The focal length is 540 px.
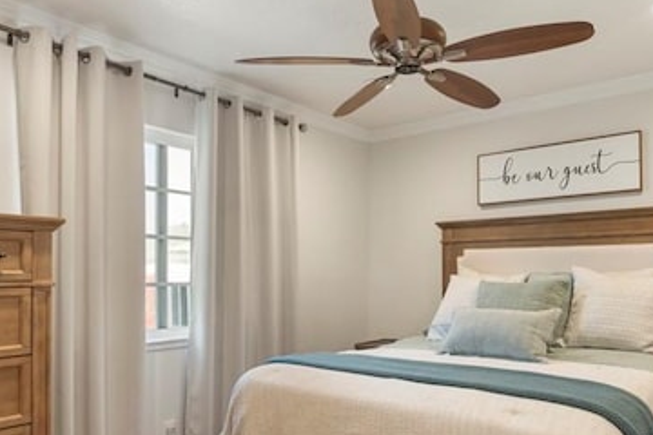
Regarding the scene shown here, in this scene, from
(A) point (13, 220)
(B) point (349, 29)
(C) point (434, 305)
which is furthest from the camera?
(C) point (434, 305)

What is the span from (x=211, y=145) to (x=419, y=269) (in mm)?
1890

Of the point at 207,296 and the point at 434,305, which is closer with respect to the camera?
the point at 207,296

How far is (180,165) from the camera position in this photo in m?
3.54

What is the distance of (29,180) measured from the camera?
257cm

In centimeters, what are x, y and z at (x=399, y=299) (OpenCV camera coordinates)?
(61, 69, 435)

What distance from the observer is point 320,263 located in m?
4.16

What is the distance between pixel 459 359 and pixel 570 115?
205cm

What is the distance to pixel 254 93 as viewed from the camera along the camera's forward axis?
12.3 feet

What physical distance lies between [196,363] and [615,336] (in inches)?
92.3

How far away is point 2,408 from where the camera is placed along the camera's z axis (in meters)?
2.03

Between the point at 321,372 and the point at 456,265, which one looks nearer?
the point at 321,372

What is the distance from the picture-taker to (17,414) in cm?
206

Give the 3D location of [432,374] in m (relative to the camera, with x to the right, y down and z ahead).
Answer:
(0.42, 0.62, 2.03)

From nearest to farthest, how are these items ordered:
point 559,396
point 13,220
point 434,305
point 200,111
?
1. point 559,396
2. point 13,220
3. point 200,111
4. point 434,305

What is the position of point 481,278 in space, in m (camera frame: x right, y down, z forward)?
(1.03, 0.41, 3.49)

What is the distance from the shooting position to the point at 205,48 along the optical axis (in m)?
3.13

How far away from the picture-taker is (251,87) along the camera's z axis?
3709 millimetres

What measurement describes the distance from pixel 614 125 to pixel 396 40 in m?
2.14

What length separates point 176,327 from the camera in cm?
339

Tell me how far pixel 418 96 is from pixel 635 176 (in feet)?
4.92

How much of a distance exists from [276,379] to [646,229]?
2.42m

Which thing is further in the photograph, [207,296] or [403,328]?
[403,328]
